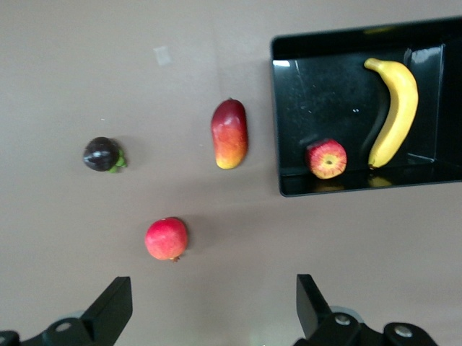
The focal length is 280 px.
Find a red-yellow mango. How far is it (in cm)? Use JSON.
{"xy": [229, 133], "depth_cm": 46.8}
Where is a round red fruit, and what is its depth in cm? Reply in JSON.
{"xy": [166, 238], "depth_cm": 51.0}
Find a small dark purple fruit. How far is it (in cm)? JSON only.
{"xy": [101, 154], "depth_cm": 48.6}
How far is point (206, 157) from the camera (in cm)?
53.4
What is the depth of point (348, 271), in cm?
58.5
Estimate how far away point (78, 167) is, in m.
0.54
